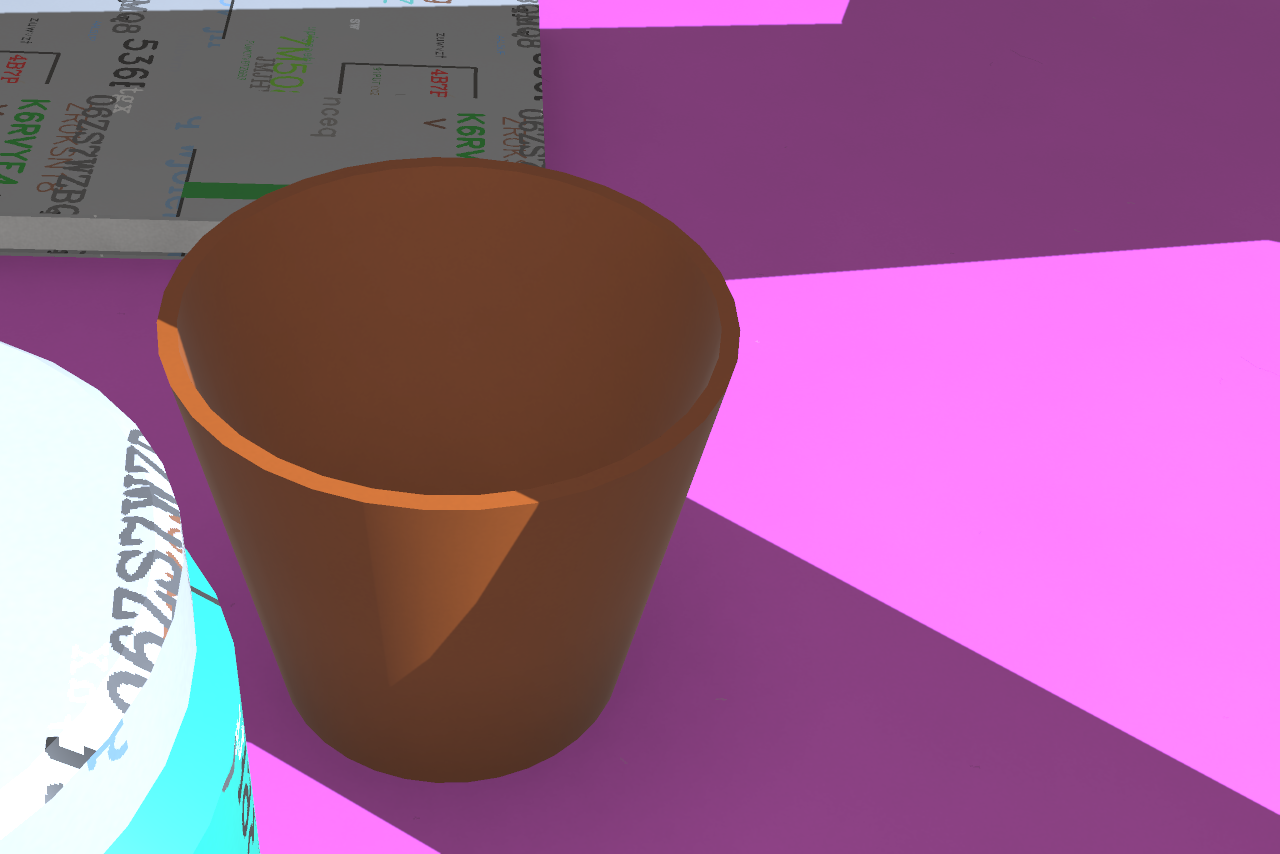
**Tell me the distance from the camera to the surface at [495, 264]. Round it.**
About 31 centimetres from the camera.

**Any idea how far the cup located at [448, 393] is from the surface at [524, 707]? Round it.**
Just about 7 centimetres.

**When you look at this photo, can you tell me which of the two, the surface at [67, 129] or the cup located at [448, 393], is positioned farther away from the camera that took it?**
The surface at [67, 129] is the farther one.

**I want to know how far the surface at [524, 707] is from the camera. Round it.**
The depth is 28 centimetres.

